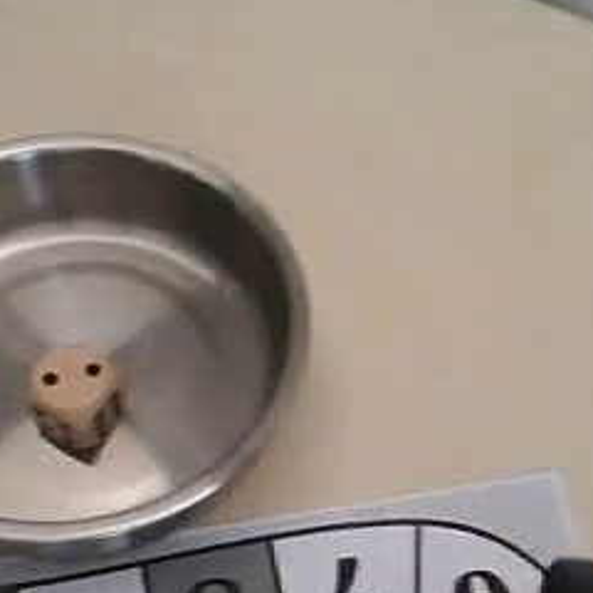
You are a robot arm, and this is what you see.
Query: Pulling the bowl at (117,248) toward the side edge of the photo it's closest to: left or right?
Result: Left.
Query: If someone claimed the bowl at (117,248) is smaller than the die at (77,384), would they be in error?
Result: Yes.
